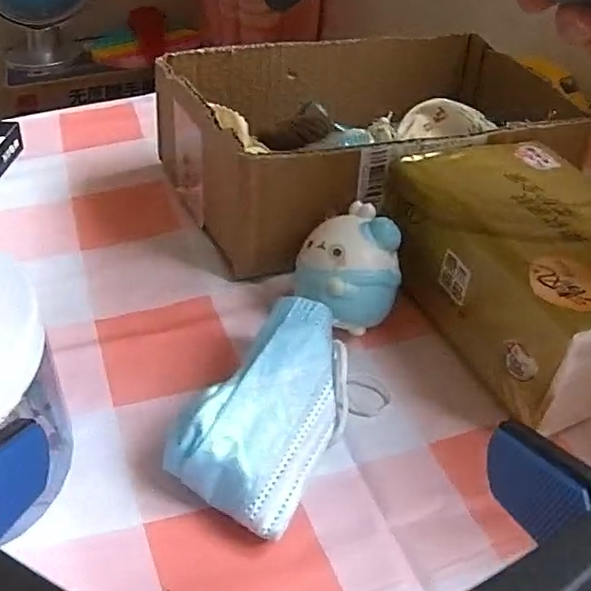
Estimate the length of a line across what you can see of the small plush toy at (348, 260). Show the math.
Physical size ~ 4.7 cm
Edges: (312, 229), (394, 301)
Size in pixels = sqrt((394 - 312)**2 + (301 - 229)**2) = 109 px
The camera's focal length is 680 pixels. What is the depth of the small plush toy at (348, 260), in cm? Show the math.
Distance = focal length * physical size / size in pixels = 680 * 4.7 / 109 = 29.3 cm
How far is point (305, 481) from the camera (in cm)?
22.3
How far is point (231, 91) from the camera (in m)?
0.407
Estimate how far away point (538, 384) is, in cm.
23.8
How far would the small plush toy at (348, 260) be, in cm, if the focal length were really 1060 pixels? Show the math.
Distance = focal length * physical size / size in pixels = 1060 * 4.7 / 109 = 45.7 cm
